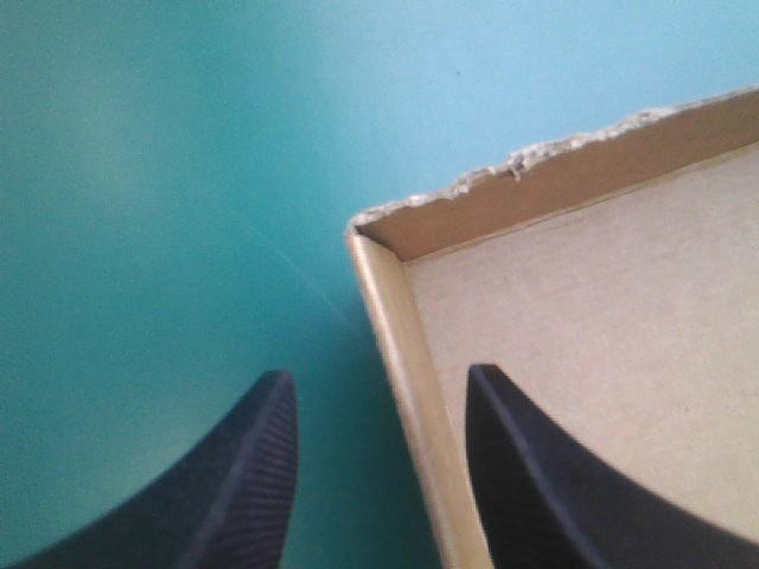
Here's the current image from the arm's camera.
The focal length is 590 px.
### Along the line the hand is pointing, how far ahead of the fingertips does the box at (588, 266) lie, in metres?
0.103 meters

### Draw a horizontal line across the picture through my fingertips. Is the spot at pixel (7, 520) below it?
yes

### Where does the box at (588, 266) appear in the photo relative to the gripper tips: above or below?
above

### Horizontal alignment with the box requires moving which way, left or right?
right

